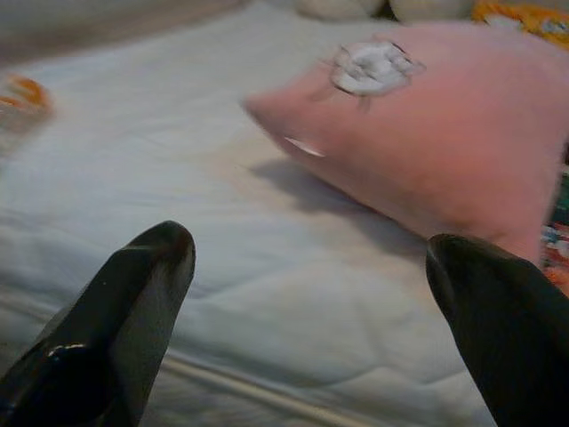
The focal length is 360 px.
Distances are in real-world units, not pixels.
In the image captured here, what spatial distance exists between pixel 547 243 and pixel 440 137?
0.471 ft

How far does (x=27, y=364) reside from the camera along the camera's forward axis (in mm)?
57

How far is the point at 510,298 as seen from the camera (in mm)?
68

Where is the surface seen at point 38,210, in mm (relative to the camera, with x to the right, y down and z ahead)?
(-265, 0, 387)

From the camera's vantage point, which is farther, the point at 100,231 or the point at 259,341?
the point at 100,231

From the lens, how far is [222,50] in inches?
31.85

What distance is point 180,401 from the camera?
14.64 inches

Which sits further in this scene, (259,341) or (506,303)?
(259,341)

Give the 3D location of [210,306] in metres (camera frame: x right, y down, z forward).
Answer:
(-0.067, 0.087, 0.324)

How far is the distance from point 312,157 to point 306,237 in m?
0.075

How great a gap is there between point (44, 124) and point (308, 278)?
16.94 inches

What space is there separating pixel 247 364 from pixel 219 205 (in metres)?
0.156

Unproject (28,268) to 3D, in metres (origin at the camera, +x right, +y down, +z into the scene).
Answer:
(-0.265, 0.061, 0.373)

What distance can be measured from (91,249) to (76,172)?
0.115 m

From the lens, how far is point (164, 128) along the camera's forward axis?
1.627 feet

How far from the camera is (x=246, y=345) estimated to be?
1.043 ft

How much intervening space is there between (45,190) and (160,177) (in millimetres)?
126

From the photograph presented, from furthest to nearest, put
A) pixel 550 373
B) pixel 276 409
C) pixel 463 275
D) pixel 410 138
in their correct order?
pixel 276 409 > pixel 410 138 > pixel 463 275 > pixel 550 373

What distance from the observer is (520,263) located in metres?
0.075

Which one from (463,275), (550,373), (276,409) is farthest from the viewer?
(276,409)

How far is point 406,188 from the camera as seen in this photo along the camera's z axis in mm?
285

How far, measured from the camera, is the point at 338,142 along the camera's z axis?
0.309 meters
